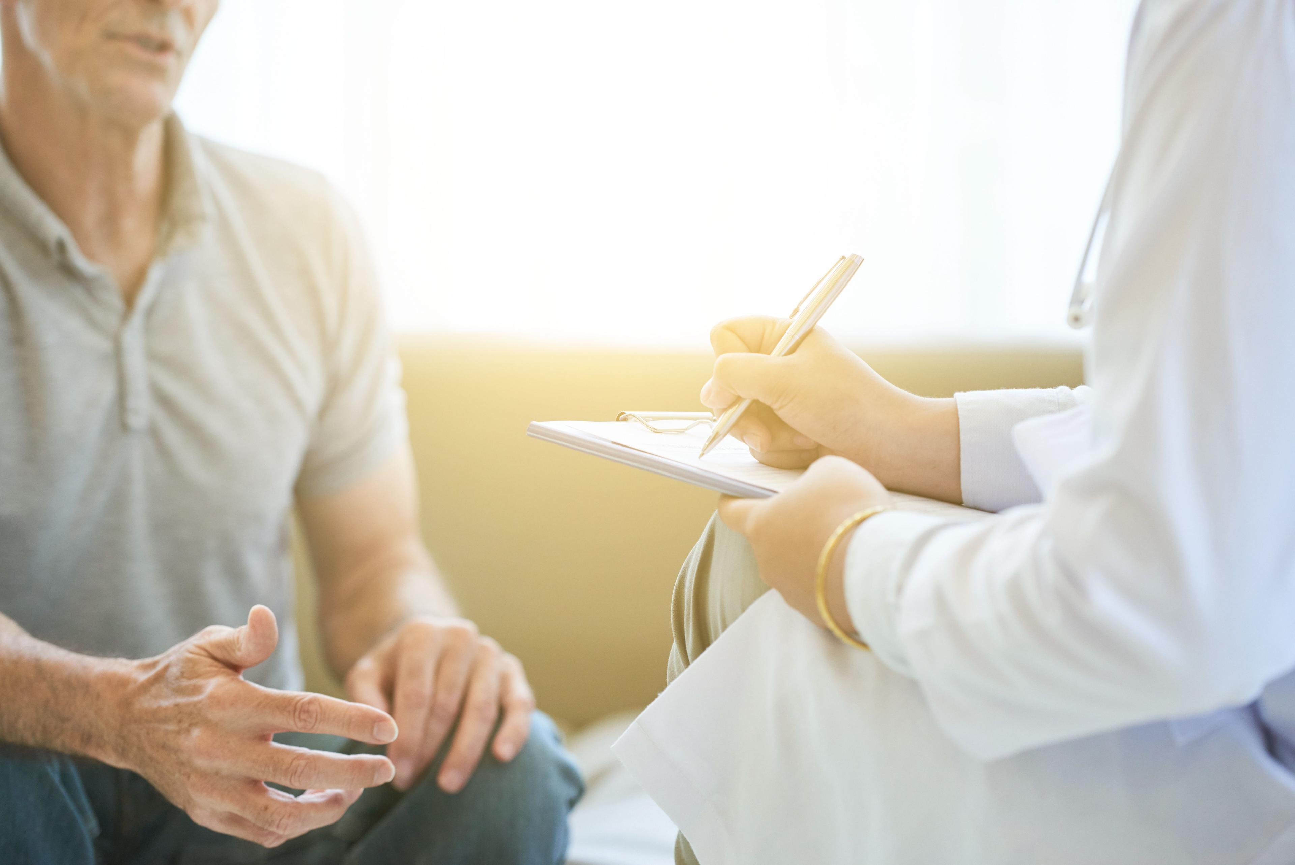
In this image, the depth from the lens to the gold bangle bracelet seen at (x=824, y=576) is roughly 22.9 in.
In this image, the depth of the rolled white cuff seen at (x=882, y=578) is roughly 21.8 in.
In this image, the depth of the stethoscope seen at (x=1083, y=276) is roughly 27.6 in.
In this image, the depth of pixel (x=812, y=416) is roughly 28.9 in.
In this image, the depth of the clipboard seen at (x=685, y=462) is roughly 25.6 in.
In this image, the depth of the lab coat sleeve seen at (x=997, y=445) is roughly 29.1 in.
